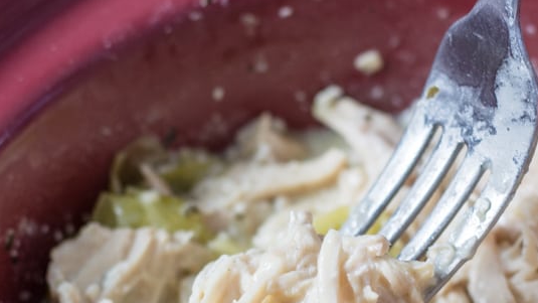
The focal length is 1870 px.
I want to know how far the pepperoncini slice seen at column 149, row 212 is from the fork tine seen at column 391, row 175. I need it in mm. ~66 mm
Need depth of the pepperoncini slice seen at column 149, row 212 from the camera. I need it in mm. It's 476 mm away.
